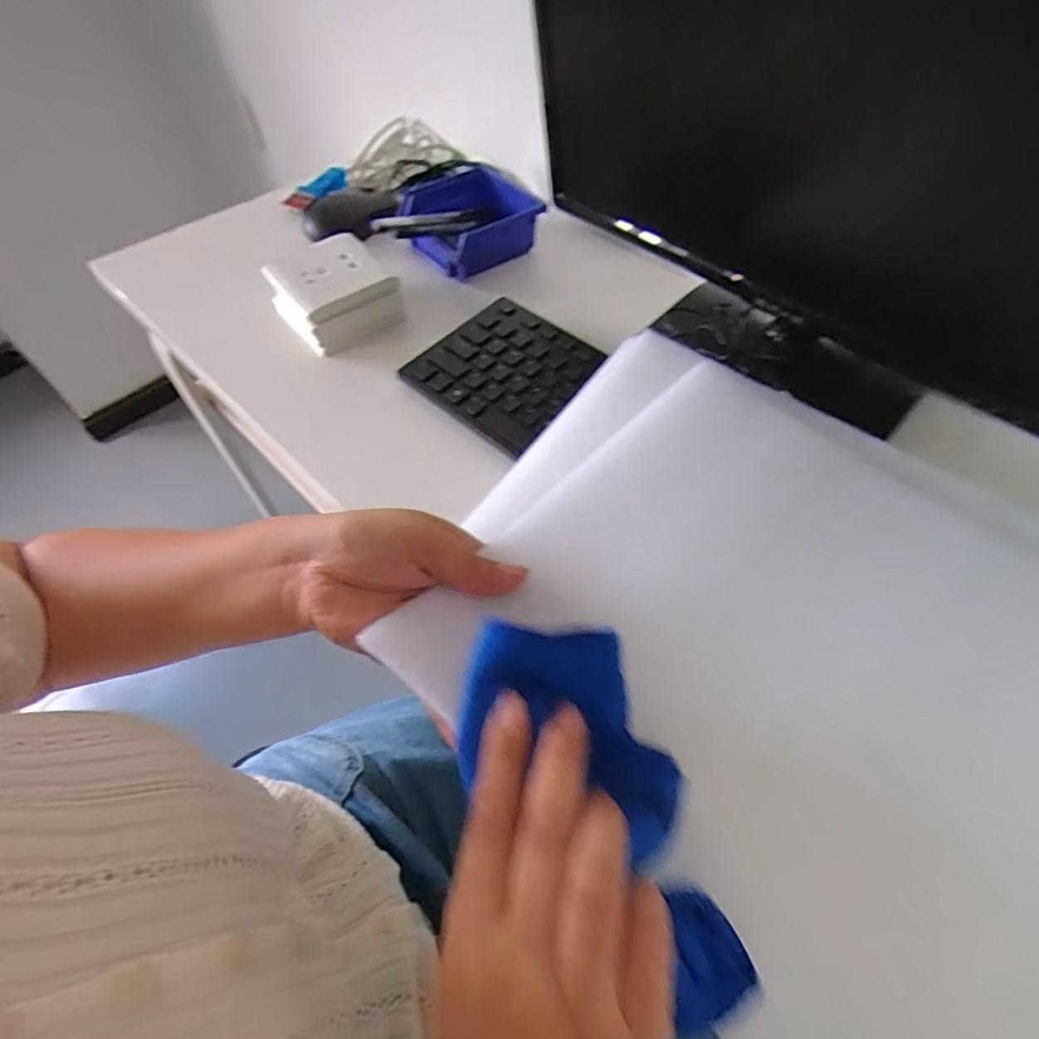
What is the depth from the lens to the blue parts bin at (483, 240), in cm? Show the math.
Edge pixels: (411, 246), (541, 199)
Actual size parallel to the image plane ≈ 13.6 cm
Size in pixels = √((541 − 411)² + (246 − 199)²) = 138 px
Focal length ≈ 570 px
Depth = focal length × actual size / size in pixels = 570 × 13.6 / 138 = 56.2 cm
